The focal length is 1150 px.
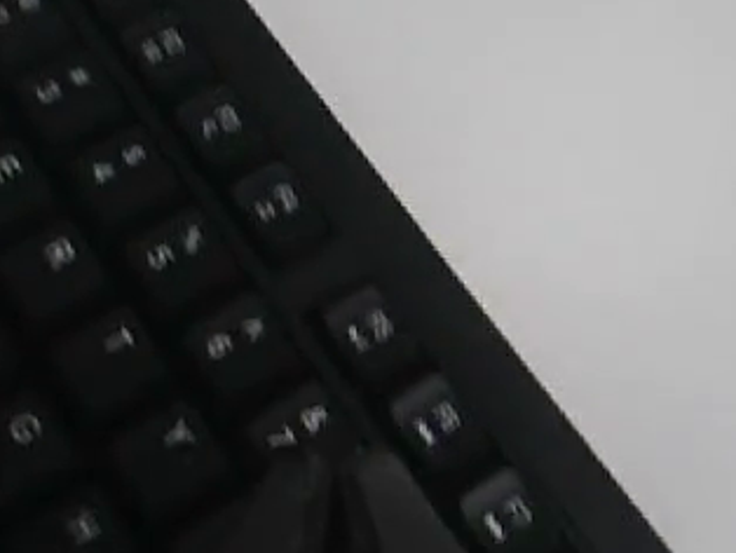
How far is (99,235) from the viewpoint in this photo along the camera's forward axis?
191mm

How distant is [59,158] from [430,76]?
0.081 meters

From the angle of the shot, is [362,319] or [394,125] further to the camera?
[394,125]

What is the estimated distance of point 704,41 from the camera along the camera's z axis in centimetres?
25.3

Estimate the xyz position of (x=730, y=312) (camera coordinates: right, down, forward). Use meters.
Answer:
(0.070, 0.007, 0.229)

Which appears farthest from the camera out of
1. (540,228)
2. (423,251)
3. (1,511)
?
(540,228)

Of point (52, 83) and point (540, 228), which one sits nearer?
point (52, 83)

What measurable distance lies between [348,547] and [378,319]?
9.4cm

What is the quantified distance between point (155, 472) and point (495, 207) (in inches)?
3.55

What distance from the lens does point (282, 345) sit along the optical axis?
0.186 metres

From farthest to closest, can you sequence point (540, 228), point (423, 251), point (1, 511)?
point (540, 228)
point (423, 251)
point (1, 511)

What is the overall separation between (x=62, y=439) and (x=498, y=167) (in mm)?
104

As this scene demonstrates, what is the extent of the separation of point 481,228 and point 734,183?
0.181 feet

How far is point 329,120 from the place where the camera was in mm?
205

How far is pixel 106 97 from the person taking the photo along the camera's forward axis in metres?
0.200

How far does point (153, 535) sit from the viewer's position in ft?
0.567

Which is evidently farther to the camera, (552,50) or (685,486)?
(552,50)

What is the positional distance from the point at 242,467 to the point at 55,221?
5.2cm

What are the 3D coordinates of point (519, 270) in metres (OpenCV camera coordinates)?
(0.029, -0.001, 0.225)

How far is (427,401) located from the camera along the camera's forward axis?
7.26 inches

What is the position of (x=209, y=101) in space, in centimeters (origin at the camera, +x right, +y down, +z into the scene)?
(-2.8, -3.1, 20.1)

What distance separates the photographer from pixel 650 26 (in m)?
0.252

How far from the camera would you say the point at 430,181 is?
0.229 metres
